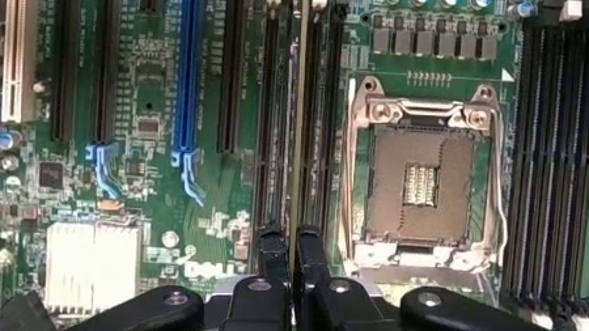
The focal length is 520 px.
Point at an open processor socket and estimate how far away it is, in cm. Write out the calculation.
Position in the image: (424, 173)
Opposite edges: (341, 177), (502, 187)
Size in the image = √((502 - 341)² + (187 - 177)²) = 161 px
Real size ≈ 7.7 cm
Distance from the camera = focal length × real size / size in the image = 520 × 7.7 / 161 = 24.9 cm
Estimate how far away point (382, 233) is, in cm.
25.1
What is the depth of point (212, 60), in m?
0.252
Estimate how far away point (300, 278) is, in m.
0.129
